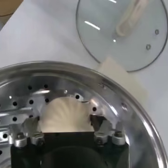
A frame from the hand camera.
From the spot at (30, 57), how far is the spot at (51, 52) (millimetres)? Digits only. 56
Need to know the nearer one: the spot at (53, 45) or the spot at (82, 70). spot at (82, 70)
Give me the difference in range between the spot at (1, 21) and the spot at (30, 57), the first being farther. (Unit: millimetres) Digits only. 542
Is the spot at (51, 52) nearer to the camera than the spot at (61, 142), or the other way round? spot at (61, 142)
Say the depth of the spot at (61, 56). (Unit: millimetres) Digits only. 402
I'm wondering how far the spot at (61, 56) is from the spot at (1, 21). (Unit: millimetres) Digits only. 781
